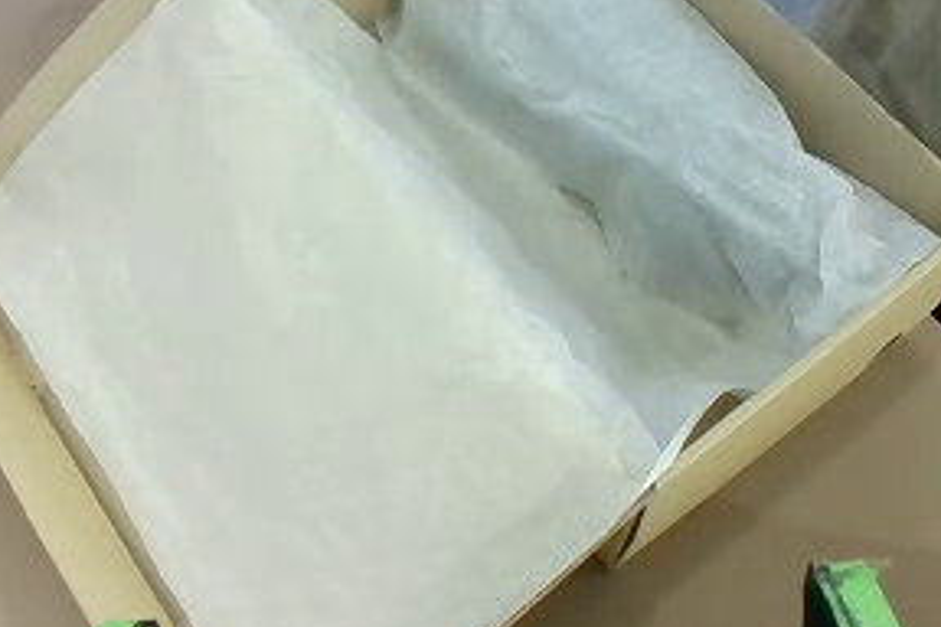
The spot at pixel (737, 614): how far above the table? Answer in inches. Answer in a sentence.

The spot at pixel (737, 614) is 0.0 in above the table.

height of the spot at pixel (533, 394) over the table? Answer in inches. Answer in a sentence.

Measured up from the table, the spot at pixel (533, 394) is at 4.7 in.

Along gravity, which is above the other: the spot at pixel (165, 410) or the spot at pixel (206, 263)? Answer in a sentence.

The one that's higher is the spot at pixel (206, 263).

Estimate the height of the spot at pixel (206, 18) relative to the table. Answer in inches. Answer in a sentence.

The spot at pixel (206, 18) is 4.6 in above the table.

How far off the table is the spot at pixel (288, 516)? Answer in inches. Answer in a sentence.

The spot at pixel (288, 516) is 2.0 in above the table.

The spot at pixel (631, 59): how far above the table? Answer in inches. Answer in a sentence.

The spot at pixel (631, 59) is 3.8 in above the table.

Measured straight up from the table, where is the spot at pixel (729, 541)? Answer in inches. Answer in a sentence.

Measured up from the table, the spot at pixel (729, 541) is at 0.0 in.

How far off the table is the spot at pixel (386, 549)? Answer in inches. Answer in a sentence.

Measured up from the table, the spot at pixel (386, 549) is at 2.8 in.

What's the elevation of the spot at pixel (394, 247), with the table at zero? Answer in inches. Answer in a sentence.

Relative to the table, the height of the spot at pixel (394, 247) is 4.6 in.

